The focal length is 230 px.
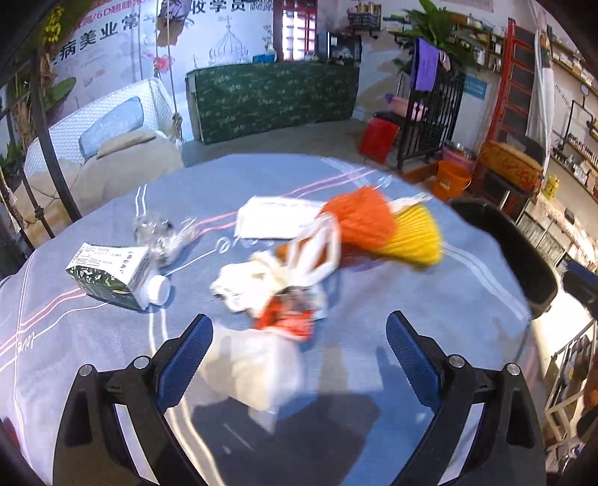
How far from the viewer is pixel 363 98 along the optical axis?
2.312 meters

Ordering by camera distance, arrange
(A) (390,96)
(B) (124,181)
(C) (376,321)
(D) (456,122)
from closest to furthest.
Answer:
(C) (376,321) < (B) (124,181) < (A) (390,96) < (D) (456,122)

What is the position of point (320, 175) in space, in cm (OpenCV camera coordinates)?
(3.0, -11.4, 33.5)

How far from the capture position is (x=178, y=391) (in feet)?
0.210

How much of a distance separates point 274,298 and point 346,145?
1900 mm

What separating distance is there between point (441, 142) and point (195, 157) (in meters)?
2.209

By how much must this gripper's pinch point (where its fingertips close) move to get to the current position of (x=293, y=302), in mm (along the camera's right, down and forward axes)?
(-5, 2, 29)

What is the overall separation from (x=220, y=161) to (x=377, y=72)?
2693 millimetres

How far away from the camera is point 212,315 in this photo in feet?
0.591

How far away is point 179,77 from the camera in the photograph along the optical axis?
150.6 cm

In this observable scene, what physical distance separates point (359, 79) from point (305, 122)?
100.7 centimetres

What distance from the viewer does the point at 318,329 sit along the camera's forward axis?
171 mm

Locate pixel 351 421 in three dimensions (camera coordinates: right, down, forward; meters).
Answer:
(0.033, 0.110, 0.115)

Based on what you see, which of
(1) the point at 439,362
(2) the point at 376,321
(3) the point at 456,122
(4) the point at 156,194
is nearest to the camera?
(1) the point at 439,362

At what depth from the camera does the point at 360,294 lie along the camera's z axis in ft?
0.643

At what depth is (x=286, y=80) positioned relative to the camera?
178.0 cm

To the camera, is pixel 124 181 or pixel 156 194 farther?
pixel 124 181

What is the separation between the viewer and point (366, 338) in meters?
0.161

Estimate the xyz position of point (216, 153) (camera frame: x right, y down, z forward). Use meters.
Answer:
(-0.684, -0.801, 1.676)

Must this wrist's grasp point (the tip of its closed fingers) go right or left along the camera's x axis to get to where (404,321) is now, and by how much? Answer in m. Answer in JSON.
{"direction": "right", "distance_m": 0.047}

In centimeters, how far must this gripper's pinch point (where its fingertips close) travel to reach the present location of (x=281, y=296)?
3.5

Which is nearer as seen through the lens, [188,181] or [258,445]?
[258,445]

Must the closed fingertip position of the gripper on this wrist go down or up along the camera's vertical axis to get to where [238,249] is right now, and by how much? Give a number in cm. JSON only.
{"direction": "up", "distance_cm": 3.6}

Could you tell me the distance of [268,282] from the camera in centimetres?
18.1

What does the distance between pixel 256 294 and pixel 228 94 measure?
208.7 centimetres

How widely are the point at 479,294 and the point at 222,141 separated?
7.170 feet

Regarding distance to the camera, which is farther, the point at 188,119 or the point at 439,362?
the point at 188,119
